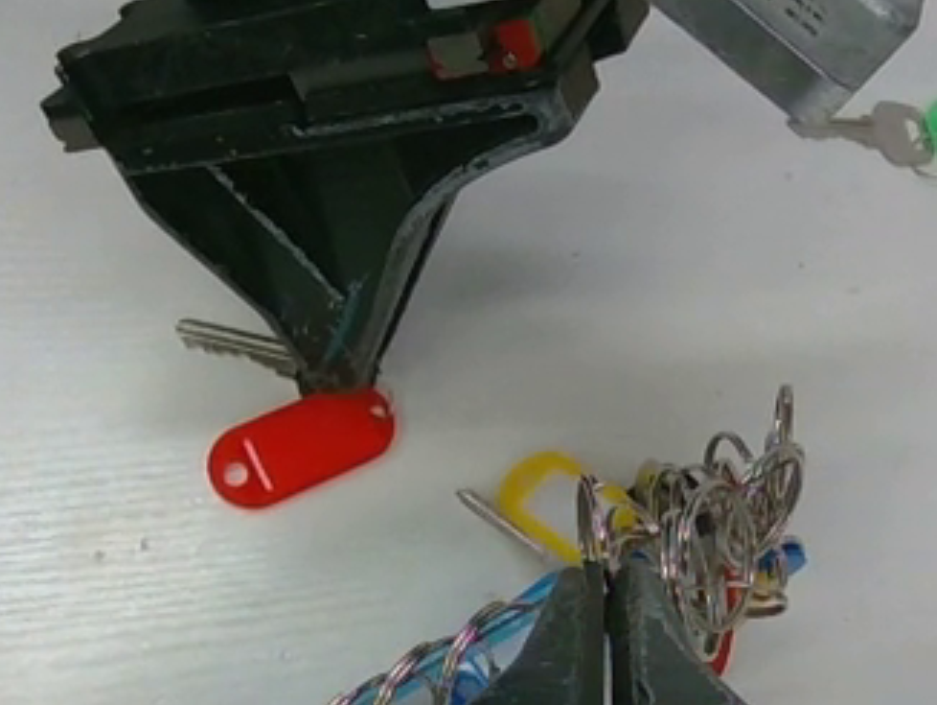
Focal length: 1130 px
Question: Edge to edge, how wide is the red tag located at 311,441? I need it in cm. Roughly is fine. Tell me briefly.
Answer: I'd put it at 2 cm.

Question: Tell me the actual length of the red tag located at 311,441. I need it in cm. Roughly is fine. Tell me briefly.
Answer: Somewhere around 5 cm.

